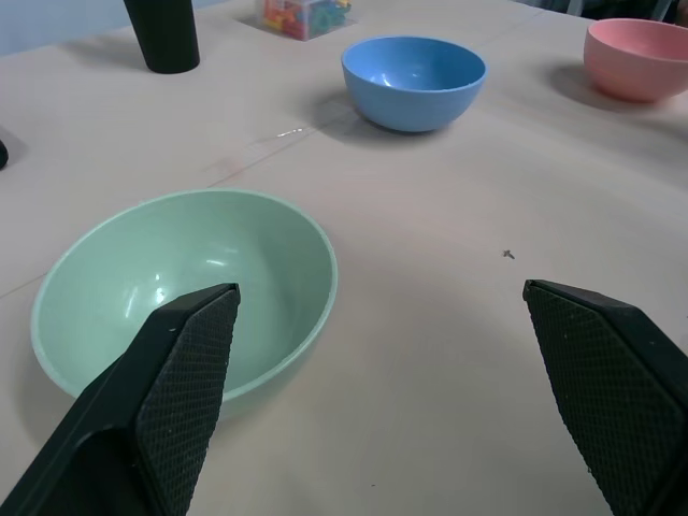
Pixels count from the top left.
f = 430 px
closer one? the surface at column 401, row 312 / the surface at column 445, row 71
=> the surface at column 401, row 312
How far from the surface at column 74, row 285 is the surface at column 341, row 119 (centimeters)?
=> 30.1 cm
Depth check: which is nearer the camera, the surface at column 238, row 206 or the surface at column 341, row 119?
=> the surface at column 238, row 206
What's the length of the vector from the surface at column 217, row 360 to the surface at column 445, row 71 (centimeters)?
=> 42.7 cm
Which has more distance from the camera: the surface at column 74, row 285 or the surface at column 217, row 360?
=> the surface at column 74, row 285
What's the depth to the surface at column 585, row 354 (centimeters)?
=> 7.8 cm
